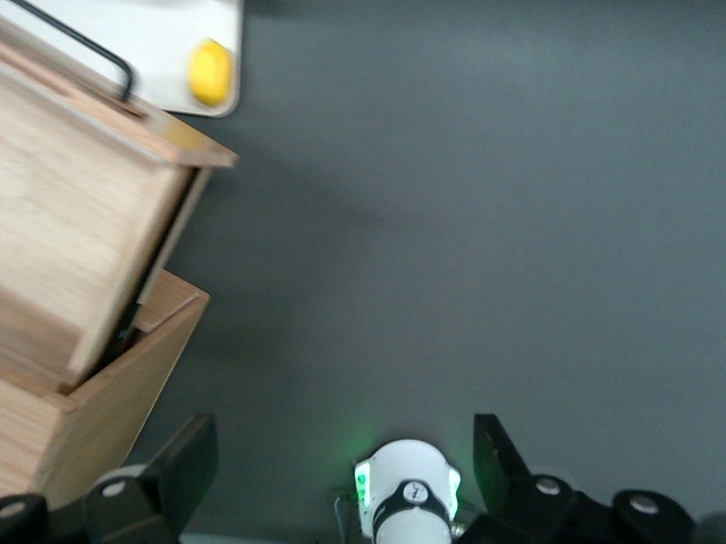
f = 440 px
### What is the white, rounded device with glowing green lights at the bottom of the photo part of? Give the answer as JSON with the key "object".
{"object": "robot arm"}

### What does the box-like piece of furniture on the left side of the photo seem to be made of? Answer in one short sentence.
It seems to be made of light-coloured wood.

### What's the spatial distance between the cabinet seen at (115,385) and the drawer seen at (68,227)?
A string stretched from the cabinet seen at (115,385) to the drawer seen at (68,227) would measure 16.4 cm.

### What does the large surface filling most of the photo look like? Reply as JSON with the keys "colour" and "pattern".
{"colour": "dark grey", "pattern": "plain"}

